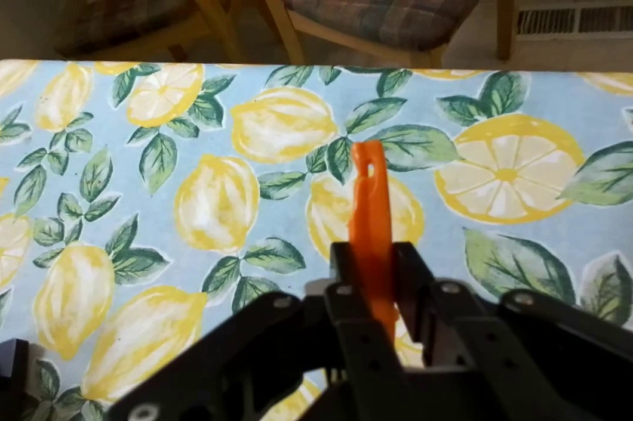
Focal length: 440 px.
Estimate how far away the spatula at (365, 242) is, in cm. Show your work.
Actual span ≈ 1.6 cm
Edge pixels: (349, 244), (391, 241)
Span in pixels = sqrt((391 - 349)^2 + (244 - 241)^2) = 42 px
Depth = focal length * actual span / span in pixels = 440 * 1.6 / 42 = 16.8 cm
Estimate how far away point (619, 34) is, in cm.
112.6
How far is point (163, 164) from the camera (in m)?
0.349
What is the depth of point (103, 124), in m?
0.397
